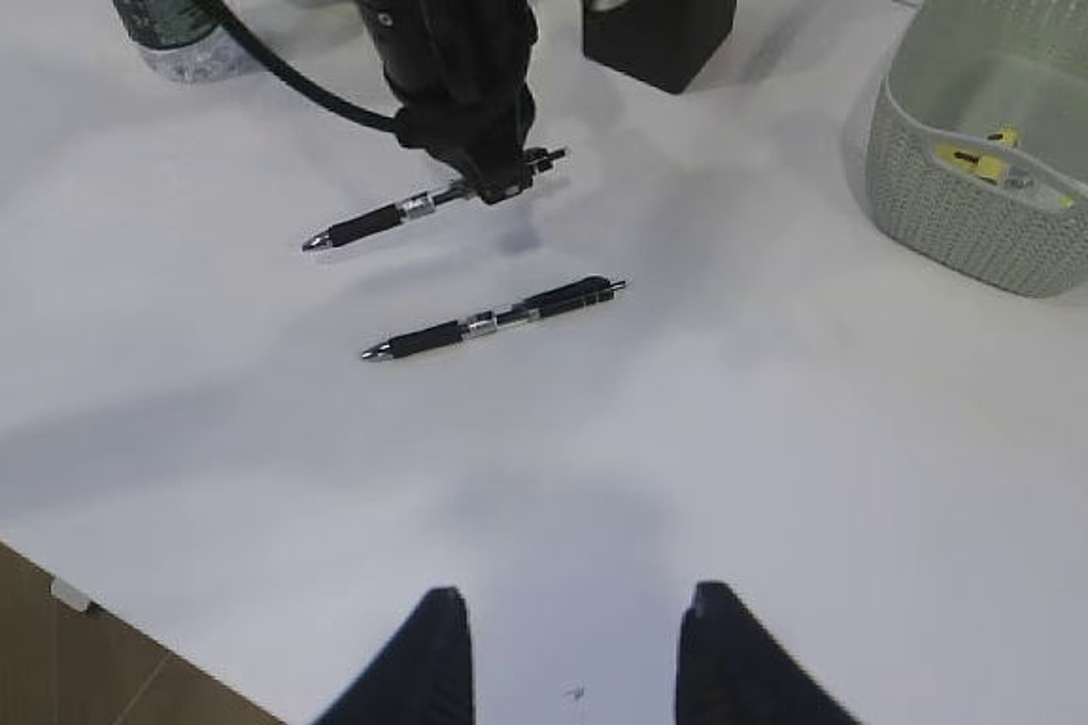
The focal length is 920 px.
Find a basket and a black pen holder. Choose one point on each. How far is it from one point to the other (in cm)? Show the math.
Basket: at (975, 161), depth: about 46.6 cm
Black pen holder: at (660, 42), depth: about 55.9 cm
Offset in the image plane: about 17.8 cm
Depth offset = 55.9 - 46.6 = 9.3 cm
Distance = sqrt(offset in the image plane^2 + depth offset^2) = sqrt(17.8^2 + 9.3^2) = 20.1 cm
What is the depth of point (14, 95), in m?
0.602
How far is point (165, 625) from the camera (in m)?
0.430
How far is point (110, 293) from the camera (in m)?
0.521
